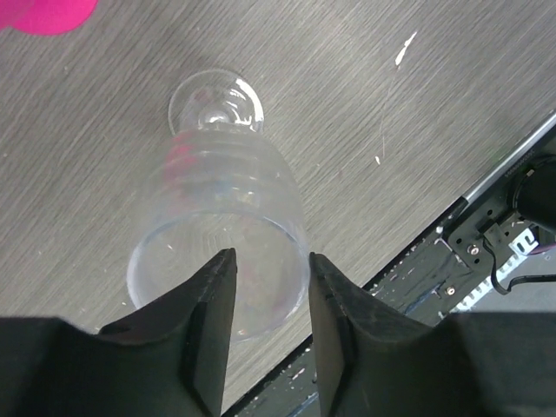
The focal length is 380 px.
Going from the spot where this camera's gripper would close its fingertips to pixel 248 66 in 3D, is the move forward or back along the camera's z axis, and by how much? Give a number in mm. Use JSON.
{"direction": "forward", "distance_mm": 117}

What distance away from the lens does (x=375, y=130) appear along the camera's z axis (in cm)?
31.0

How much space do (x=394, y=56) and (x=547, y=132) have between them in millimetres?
183

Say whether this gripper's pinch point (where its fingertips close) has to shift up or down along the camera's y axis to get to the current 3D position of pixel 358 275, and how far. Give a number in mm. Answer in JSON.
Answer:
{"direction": "down", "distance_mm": 48}

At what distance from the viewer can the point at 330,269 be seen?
0.382ft

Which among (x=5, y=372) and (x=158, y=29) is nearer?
(x=5, y=372)

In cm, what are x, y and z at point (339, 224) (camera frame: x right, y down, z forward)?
(5.6, 1.5, 34.1)

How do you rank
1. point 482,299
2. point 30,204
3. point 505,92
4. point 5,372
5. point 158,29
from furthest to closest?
point 482,299, point 505,92, point 30,204, point 158,29, point 5,372

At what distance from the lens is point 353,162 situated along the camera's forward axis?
318mm

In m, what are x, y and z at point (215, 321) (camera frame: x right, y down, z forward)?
(-0.017, 0.031, 0.101)

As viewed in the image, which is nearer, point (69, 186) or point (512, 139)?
point (69, 186)

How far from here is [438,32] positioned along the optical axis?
288 millimetres

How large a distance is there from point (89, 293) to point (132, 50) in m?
0.196

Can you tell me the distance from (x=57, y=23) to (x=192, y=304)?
226mm

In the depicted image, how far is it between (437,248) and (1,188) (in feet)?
1.248

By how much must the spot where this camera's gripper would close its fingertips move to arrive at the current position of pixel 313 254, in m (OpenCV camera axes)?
(0.017, -0.002, -0.010)

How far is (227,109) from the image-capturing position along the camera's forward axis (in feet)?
0.901

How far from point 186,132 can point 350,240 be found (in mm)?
178

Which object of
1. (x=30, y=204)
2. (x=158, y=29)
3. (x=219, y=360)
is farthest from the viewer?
(x=30, y=204)

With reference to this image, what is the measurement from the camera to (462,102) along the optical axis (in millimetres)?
318

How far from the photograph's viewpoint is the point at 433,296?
40.5cm

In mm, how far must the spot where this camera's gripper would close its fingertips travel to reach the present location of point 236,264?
16

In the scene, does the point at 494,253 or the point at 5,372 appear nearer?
the point at 5,372

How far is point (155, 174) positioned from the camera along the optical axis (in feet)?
0.911

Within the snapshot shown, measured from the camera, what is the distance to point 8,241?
0.277 m

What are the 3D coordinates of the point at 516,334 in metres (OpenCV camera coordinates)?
(0.021, 0.011, 0.033)

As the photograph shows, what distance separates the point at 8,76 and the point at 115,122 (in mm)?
67
